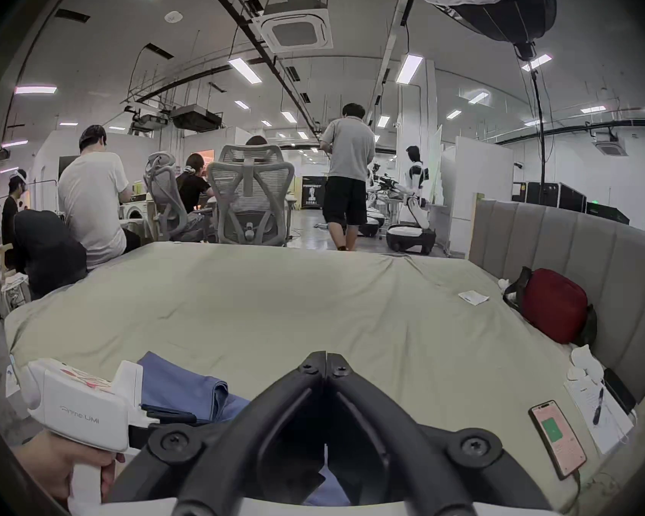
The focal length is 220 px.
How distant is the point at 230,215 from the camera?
125.1 cm

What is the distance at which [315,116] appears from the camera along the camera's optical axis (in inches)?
283.84

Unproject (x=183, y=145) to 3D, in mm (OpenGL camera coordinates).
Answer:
(-5009, 4003, -6073)

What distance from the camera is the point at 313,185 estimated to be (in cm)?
675.6

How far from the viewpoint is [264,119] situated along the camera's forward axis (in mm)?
6774

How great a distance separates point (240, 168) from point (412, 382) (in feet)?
3.882

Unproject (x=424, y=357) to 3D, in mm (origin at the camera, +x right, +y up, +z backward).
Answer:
(199, -196, -367)

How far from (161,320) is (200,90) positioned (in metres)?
8.285

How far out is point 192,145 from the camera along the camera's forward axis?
19.815ft

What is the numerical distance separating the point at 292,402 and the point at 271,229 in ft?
4.458

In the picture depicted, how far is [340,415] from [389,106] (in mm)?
7702

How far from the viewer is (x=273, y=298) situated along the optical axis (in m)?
0.592

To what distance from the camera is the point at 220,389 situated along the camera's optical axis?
0.259 metres

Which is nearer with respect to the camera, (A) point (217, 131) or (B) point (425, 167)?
(B) point (425, 167)

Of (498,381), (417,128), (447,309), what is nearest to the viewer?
(498,381)

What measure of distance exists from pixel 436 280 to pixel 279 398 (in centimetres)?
80.1

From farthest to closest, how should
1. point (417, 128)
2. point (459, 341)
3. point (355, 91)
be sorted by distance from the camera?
1. point (355, 91)
2. point (417, 128)
3. point (459, 341)

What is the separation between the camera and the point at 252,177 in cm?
109.1

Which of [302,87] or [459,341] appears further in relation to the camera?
[302,87]

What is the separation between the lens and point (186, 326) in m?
0.422

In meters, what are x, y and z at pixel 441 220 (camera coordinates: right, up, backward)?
(1.909, 0.603, -3.104)

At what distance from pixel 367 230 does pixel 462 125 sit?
5758mm

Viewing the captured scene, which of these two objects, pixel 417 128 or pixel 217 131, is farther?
pixel 217 131
